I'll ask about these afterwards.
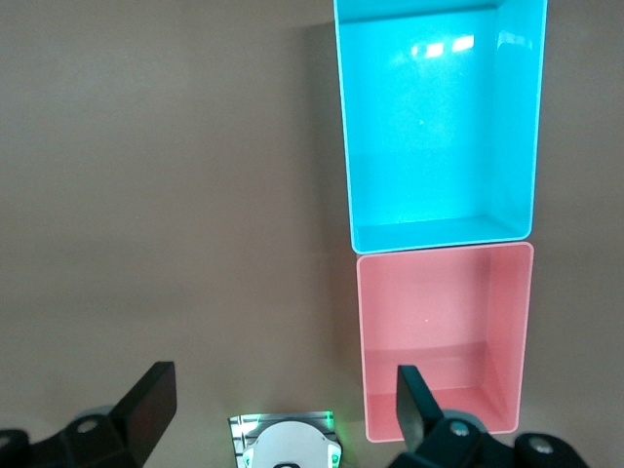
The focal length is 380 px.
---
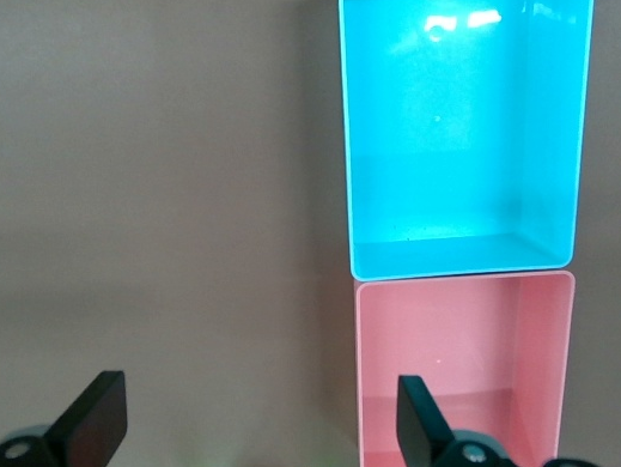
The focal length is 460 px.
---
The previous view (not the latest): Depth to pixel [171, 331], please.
65.7 cm

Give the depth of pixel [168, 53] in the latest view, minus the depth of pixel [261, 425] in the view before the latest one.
-18.6 cm

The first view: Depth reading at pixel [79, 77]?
54.2 cm

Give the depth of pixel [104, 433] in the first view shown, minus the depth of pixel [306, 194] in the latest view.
-47.8 cm

